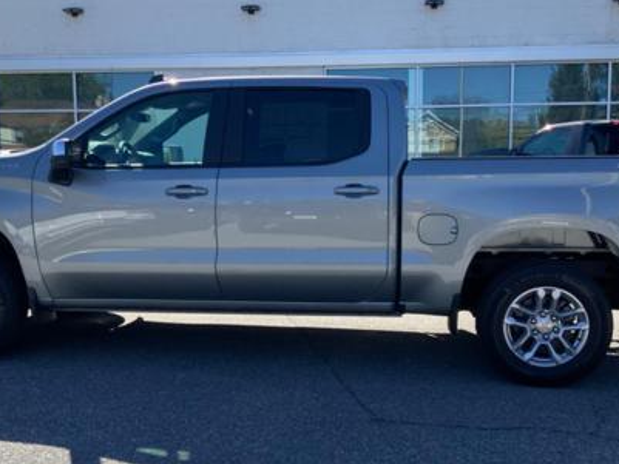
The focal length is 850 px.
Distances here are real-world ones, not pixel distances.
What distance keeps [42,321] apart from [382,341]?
110 inches

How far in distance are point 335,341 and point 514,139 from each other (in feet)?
45.7

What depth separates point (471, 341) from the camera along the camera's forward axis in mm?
6984

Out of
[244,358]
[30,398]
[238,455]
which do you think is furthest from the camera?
[244,358]

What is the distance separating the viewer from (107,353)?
6.43 m

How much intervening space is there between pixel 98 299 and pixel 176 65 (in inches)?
589

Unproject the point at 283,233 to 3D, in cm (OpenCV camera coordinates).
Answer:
(-18, 1, 581)

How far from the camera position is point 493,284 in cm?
573

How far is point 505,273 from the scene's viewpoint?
5721 millimetres

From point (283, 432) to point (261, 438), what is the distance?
155mm

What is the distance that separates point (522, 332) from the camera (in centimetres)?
568

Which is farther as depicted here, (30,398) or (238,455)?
(30,398)

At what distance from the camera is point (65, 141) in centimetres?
592

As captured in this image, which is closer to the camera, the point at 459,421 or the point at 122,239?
the point at 459,421

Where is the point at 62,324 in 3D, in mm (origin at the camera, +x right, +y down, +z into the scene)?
(-2171, 815, 7407)

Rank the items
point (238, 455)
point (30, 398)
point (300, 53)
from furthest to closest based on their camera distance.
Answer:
point (300, 53), point (30, 398), point (238, 455)

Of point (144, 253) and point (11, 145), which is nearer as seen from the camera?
point (144, 253)

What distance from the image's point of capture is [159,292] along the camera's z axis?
6041 millimetres

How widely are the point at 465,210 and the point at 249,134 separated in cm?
160

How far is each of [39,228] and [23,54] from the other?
16.3 meters

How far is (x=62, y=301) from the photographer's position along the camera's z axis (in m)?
6.13

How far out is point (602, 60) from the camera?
19.5 metres

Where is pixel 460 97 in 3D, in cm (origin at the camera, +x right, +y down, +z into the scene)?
(351, -311, 1980)
